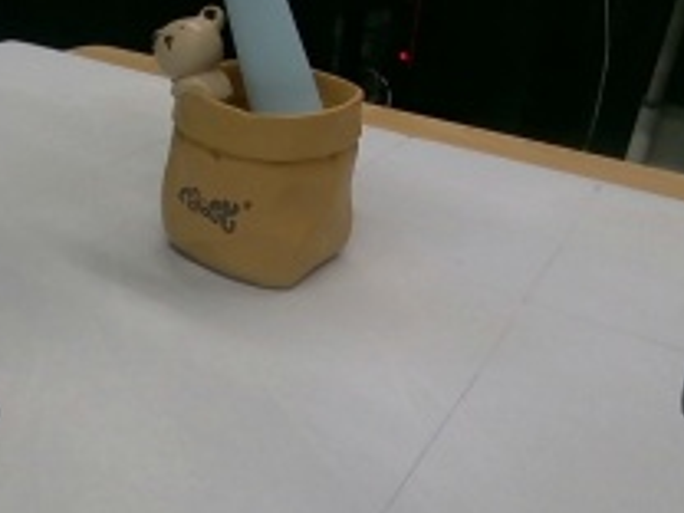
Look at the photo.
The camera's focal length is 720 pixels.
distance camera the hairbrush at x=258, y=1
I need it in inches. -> ~10.4 in
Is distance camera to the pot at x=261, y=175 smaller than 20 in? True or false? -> true
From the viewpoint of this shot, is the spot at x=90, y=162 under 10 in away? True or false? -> false
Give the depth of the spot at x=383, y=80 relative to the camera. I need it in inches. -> ~80.6 in
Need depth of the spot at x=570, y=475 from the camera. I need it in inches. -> ~8.7 in
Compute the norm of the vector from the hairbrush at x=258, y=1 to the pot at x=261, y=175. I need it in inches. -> ~2.5 in
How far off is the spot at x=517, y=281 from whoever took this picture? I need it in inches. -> ~12.6 in
